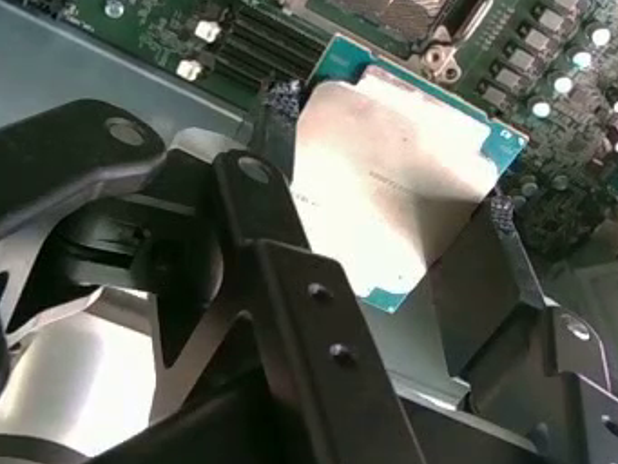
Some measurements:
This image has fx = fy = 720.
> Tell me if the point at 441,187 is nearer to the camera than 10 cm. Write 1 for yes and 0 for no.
0
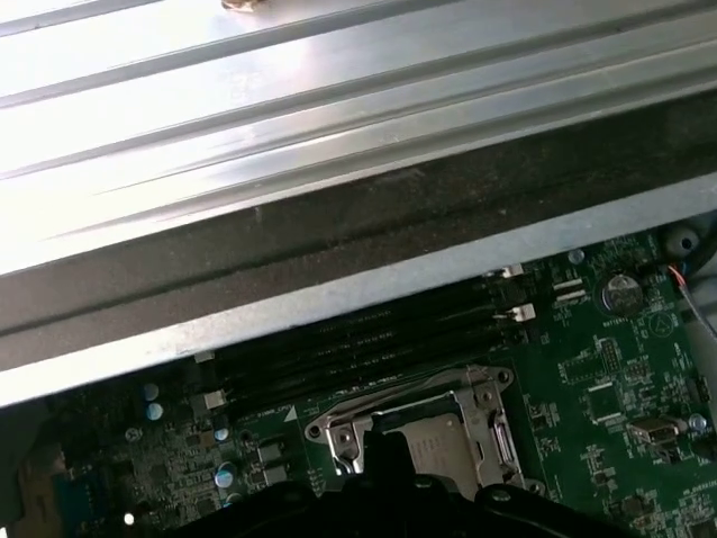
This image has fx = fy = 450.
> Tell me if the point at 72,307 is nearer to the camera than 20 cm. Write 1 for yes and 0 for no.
1
